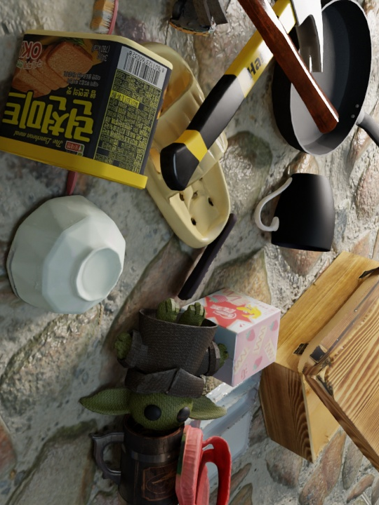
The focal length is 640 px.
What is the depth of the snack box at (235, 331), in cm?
82.4
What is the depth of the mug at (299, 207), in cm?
88.7
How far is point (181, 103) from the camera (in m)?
0.643
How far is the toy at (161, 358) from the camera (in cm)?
73.8
